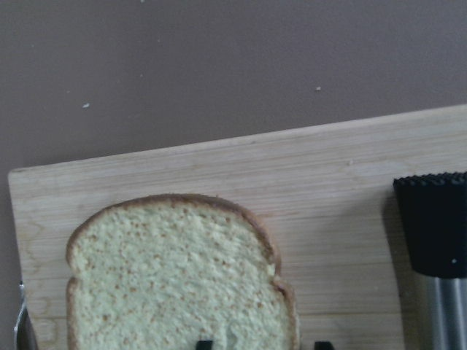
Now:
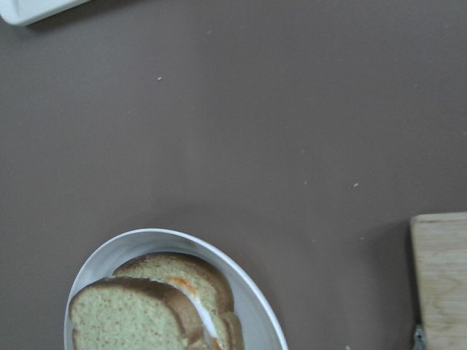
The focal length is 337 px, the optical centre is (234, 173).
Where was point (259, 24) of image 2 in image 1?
out of view
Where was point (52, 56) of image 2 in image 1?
out of view
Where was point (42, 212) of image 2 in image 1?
out of view
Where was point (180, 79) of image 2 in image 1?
out of view
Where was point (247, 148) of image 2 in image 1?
out of view
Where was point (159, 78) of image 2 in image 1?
out of view
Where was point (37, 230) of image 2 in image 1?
out of view
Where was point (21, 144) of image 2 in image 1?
out of view
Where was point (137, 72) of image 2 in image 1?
out of view
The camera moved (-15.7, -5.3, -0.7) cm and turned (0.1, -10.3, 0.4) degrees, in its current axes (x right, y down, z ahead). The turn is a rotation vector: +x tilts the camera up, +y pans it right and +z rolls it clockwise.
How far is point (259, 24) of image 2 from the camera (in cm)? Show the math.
Same point in image 1: out of view, so can't triangulate
Depth by eye ≈ 25.2 cm
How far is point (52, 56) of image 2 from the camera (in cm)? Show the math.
Same point in image 1: out of view, so can't triangulate
Depth by eye ≈ 33.7 cm
